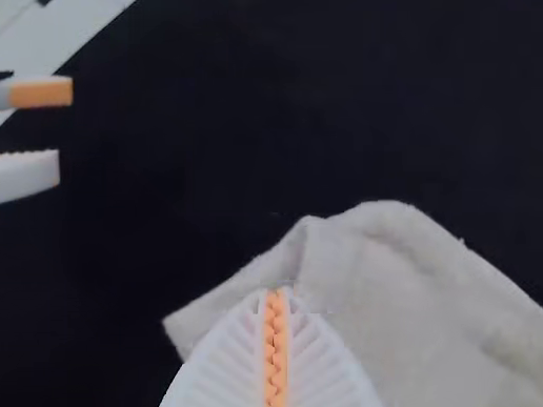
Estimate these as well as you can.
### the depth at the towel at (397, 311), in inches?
The towel at (397, 311) sits about 9.1 in away.

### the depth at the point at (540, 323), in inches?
The point at (540, 323) sits about 8.1 in away.

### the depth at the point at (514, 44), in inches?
The point at (514, 44) sits about 11.7 in away.

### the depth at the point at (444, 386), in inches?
The point at (444, 386) sits about 8.2 in away.

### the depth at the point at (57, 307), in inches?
The point at (57, 307) sits about 12.1 in away.

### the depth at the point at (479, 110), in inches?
The point at (479, 110) sits about 11.0 in away.

